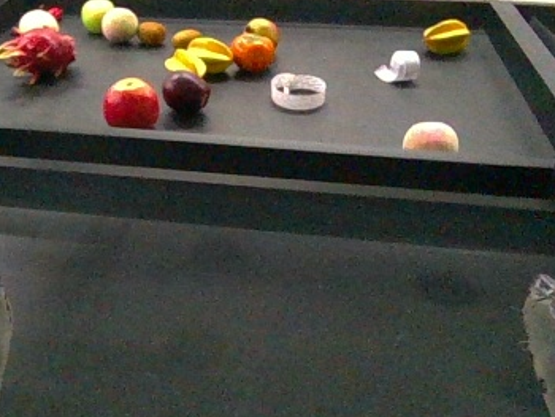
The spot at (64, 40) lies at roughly 47 in from the camera.
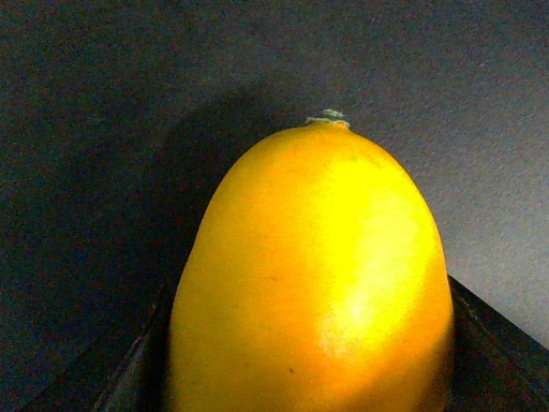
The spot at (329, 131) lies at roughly 3 in from the camera.
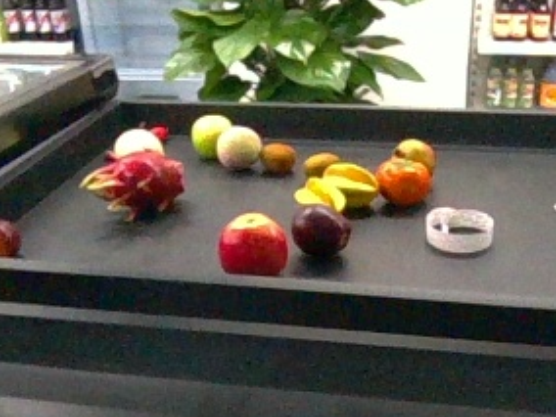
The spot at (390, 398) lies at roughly 31 in from the camera.
